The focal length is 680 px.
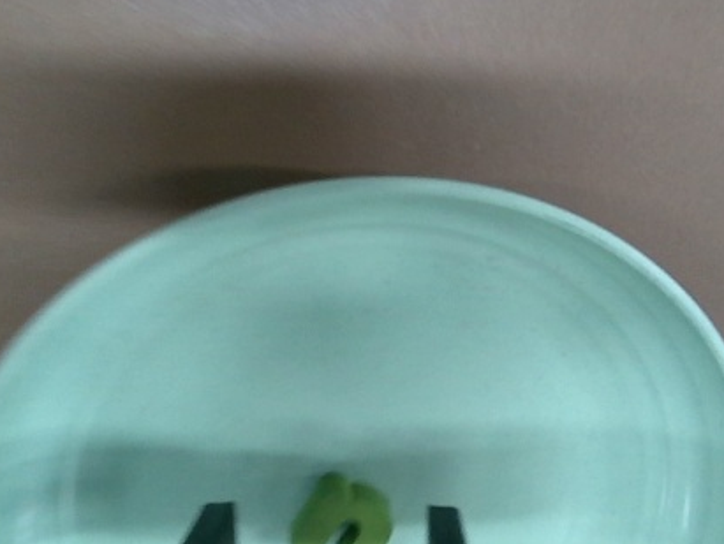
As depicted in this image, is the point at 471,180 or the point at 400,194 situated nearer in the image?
the point at 400,194

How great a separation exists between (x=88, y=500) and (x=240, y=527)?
0.039m

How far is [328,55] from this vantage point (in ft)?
0.501

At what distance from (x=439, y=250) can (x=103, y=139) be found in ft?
0.262

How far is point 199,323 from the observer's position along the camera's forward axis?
16.1cm

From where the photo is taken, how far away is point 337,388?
17.2 centimetres

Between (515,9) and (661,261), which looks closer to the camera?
(515,9)

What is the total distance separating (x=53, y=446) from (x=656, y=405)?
0.149 meters

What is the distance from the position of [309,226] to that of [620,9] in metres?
0.086

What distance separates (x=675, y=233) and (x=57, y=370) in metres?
0.151

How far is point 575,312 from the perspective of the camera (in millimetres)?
166

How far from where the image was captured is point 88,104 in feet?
0.498

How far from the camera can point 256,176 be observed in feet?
0.523

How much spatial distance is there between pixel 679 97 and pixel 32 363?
0.157 m

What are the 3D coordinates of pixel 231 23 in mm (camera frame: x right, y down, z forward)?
(-28, -53, 149)

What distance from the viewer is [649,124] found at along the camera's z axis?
16.3cm

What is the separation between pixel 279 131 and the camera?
0.157 metres

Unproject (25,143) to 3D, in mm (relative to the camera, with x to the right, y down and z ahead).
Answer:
(-74, -28, 153)

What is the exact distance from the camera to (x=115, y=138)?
154mm

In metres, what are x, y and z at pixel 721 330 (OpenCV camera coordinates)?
(0.097, 0.016, 0.181)
